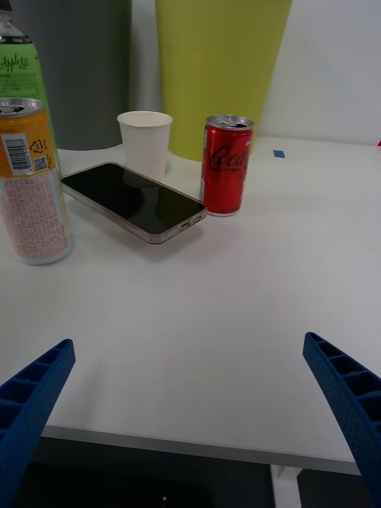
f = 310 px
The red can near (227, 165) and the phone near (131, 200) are 0.109 meters apart.
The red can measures 0.049 meters across.
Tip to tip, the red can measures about 0.111 meters.
